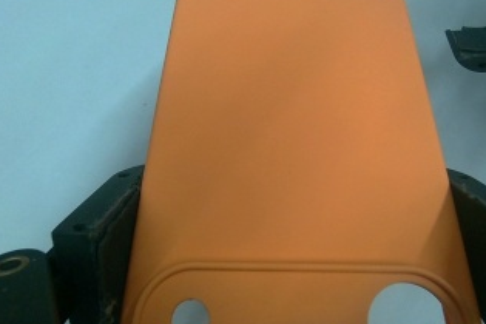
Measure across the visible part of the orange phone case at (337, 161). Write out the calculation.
Actual span ~ 6.7 cm
Edges: (147, 161), (442, 161)
Apparent span = 442 - 147 = 295 px
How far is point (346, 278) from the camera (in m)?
0.07
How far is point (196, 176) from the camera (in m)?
0.07
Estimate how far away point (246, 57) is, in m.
0.09
